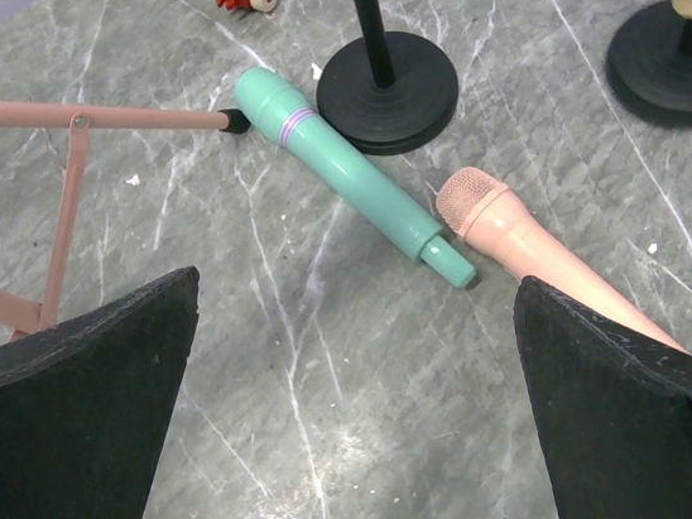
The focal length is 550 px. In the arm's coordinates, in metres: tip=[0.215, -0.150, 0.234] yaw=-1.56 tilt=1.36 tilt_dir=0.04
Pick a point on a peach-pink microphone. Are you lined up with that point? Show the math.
Peach-pink microphone: pixel (484, 212)
Spot straight below the gripper: (409, 404)
Error right in the picture ≈ 0.053 m
Error up in the picture ≈ 0.110 m
Picture right, in the arm's axes = (cos(yaw), sin(yaw)) = (cos(-1.56), sin(-1.56)) = (0.011, -1.000)
Picture up, in the arm's axes = (-sin(yaw), cos(yaw)) = (1.000, 0.011)
Move = error right · picture right + error up · picture up = 0.053 · (0.011, -1.000) + 0.110 · (1.000, 0.011) = (0.111, -0.052) m
Goal = tip + move = (0.215, -0.150) + (0.111, -0.052) = (0.326, -0.202) m
Distance to move = √(0.111² + (-0.052)²) = 0.123 m
Lined up (within 0.02 m)? 0.123 ≥ 0.02, so no
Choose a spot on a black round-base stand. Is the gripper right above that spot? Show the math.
Black round-base stand: pixel (392, 118)
Spot straight below the gripper: (409, 404)
Error right in the picture ≈ -0.009 m
Error up in the picture ≈ 0.208 m
Picture right, in the arm's axes = (cos(yaw), sin(yaw)) = (cos(-1.56), sin(-1.56)) = (0.011, -1.000)
Picture up, in the arm's axes = (-sin(yaw), cos(yaw)) = (1.000, 0.011)
Move = error right · picture right + error up · picture up = -0.009 · (0.011, -1.000) + 0.208 · (1.000, 0.011) = (0.208, 0.011) m
Goal = tip + move = (0.215, -0.150) + (0.208, 0.011) = (0.423, -0.139) m
Distance to move = √(0.208² + 0.011²) = 0.208 m
Lined up (within 0.02 m)? 0.208 ≥ 0.02, so no
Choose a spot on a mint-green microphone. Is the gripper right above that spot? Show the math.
Mint-green microphone: pixel (273, 102)
Spot straight below the gripper: (409, 404)
Error right in the picture ≈ -0.097 m
Error up in the picture ≈ 0.212 m
Picture right, in the arm's axes = (cos(yaw), sin(yaw)) = (cos(-1.56), sin(-1.56)) = (0.011, -1.000)
Picture up, in the arm's axes = (-sin(yaw), cos(yaw)) = (1.000, 0.011)
Move = error right · picture right + error up · picture up = -0.097 · (0.011, -1.000) + 0.212 · (1.000, 0.011) = (0.211, 0.099) m
Goal = tip + move = (0.215, -0.150) + (0.211, 0.099) = (0.426, -0.051) m
Distance to move = √(0.211² + 0.099²) = 0.233 m
Lined up (within 0.02 m)? 0.233 ≥ 0.02, so no
